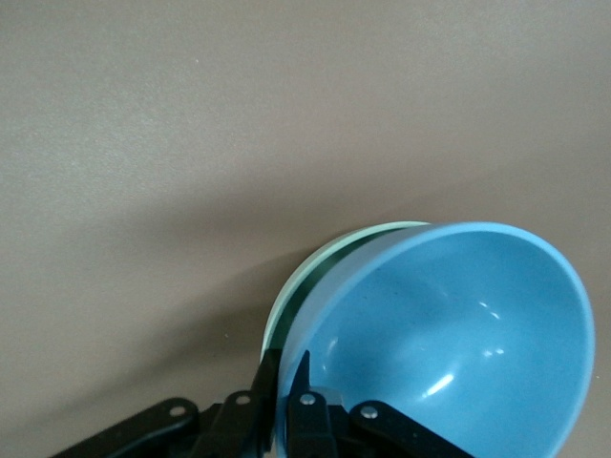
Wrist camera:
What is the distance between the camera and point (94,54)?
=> I'd estimate 171 millimeters.
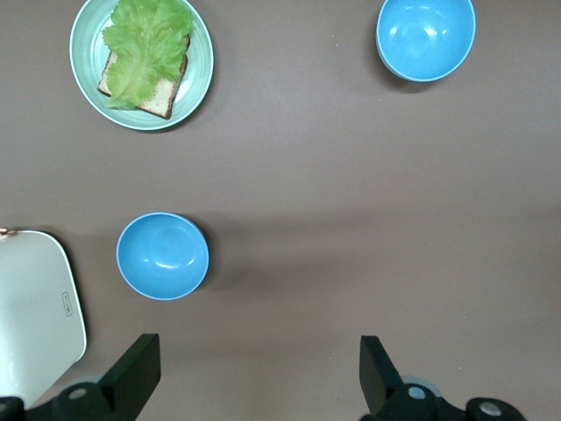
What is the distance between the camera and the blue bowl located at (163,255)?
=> I'd estimate 540 millimeters.
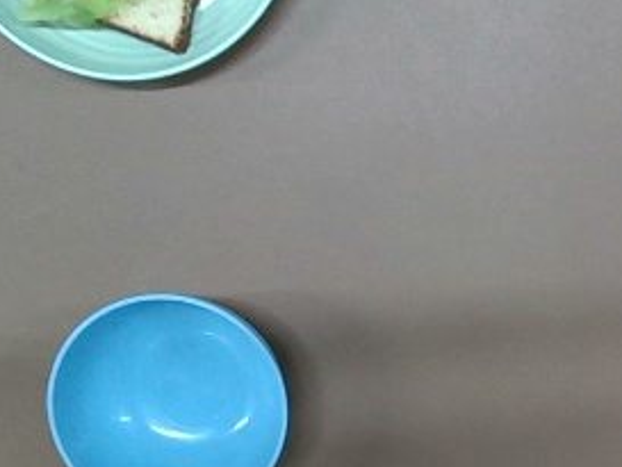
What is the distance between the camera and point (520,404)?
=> I'd estimate 536 millimeters.
